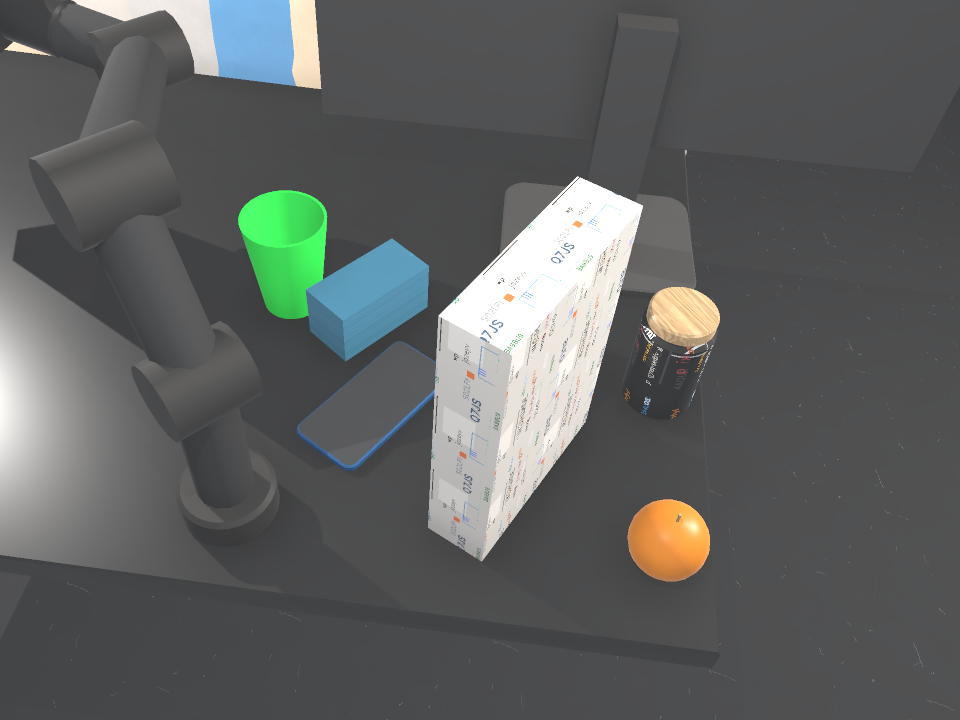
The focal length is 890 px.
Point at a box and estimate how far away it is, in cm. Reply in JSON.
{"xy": [524, 361], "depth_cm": 57.7}
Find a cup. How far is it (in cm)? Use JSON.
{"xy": [285, 262], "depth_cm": 84.2}
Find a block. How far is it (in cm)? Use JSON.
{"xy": [367, 298], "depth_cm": 85.9}
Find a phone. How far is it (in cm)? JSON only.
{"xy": [370, 406], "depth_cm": 83.8}
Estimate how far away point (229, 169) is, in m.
1.067
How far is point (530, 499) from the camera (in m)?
0.793
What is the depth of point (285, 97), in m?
1.173
